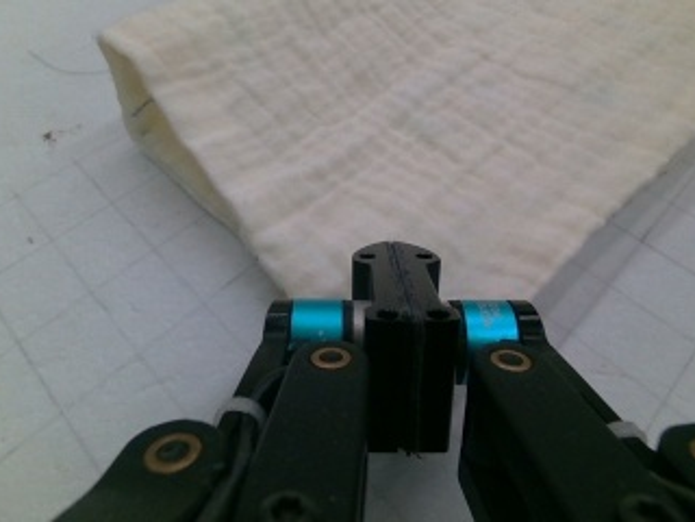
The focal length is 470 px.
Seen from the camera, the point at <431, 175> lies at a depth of 14.6 cm.
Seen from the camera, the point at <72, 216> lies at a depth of 13.8 cm.
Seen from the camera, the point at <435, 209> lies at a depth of 13.9 cm.
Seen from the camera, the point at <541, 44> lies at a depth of 18.5 cm.
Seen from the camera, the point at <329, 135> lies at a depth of 15.3 cm.
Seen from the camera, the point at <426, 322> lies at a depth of 7.5 cm.
